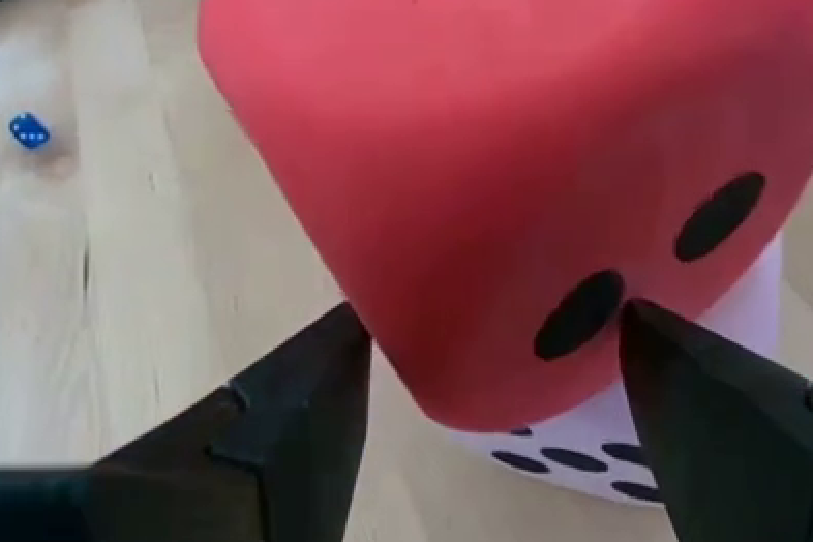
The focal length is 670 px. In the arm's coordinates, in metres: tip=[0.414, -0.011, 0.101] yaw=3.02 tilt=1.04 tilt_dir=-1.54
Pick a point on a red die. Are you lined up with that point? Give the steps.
Red die: at (520, 34)
Spot straight below the gripper: (506, 325)
Offset right in the image ≈ 0.011 m
Offset up in the image ≈ 0.015 m
Image right, in the arm's axes = (cos(yaw), sin(yaw)) = (cos(3.02), sin(3.02)) = (-0.993, 0.121)
Image up, in the arm's axes = (-sin(yaw), cos(yaw)) = (-0.121, -0.993)
Move = offset right × image right + offset up × image up = 0.011 × (-0.993, 0.121) + 0.015 × (-0.121, -0.993) = (-0.013, -0.014) m
Target = tip + move = (0.414, -0.011) + (-0.013, -0.014) = (0.401, -0.025) m
Distance to move = √((-0.013)² + (-0.014)²) = 0.019 m
Lined up (within 0.02 m)? 0.019 < 0.02, so yes
